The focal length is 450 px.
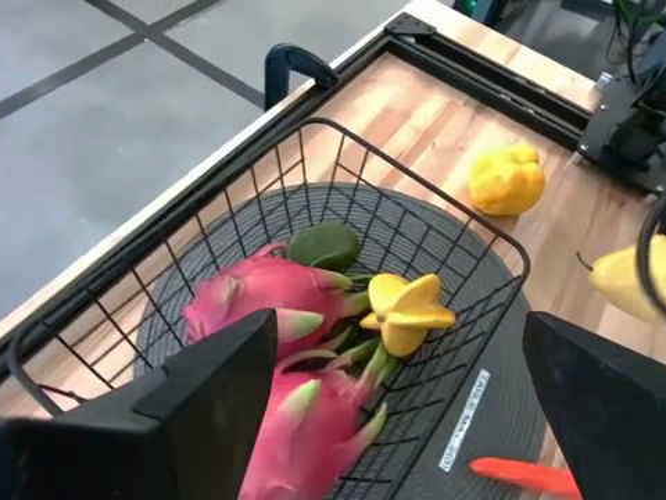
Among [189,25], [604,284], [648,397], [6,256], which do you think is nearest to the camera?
[648,397]

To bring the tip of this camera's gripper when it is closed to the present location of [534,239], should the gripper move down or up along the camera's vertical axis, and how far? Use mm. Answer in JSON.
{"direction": "up", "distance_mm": 32}

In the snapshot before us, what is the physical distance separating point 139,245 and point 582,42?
2.632 meters

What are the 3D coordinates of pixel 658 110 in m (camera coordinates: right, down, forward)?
(0.386, -0.166, 0.501)

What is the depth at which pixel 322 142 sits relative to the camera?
550 mm

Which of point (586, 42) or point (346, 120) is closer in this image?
point (346, 120)

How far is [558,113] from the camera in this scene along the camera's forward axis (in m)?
0.616

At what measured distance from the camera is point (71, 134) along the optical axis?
1.773 m

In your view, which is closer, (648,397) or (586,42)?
(648,397)

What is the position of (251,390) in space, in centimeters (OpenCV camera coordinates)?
(-1.6, 2.7, 8.8)

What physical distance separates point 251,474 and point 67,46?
91.12 inches

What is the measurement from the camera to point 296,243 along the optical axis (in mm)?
426

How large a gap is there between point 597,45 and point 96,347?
2.759 m

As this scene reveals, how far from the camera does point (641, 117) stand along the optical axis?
520mm

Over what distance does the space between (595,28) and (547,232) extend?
2.538m

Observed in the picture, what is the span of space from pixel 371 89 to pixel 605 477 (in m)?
0.599

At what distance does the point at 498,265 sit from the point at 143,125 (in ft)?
5.645

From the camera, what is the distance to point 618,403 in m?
0.071

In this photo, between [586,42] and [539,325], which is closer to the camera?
[539,325]

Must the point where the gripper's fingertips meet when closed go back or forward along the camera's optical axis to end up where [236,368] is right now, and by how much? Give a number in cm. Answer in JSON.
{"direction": "back", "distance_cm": 2.8}

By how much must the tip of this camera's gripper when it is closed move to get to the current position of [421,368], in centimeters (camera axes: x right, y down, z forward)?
(6.1, 8.7, 29.2)

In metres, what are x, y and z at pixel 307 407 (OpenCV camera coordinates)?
(-0.016, 0.100, 0.287)

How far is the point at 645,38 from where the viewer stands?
88.53 inches

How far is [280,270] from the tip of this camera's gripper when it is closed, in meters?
0.255

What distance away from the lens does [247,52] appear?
2154mm

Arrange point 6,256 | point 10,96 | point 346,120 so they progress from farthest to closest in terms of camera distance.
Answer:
point 10,96 > point 6,256 > point 346,120

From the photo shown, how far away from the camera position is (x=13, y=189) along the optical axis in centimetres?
161.1
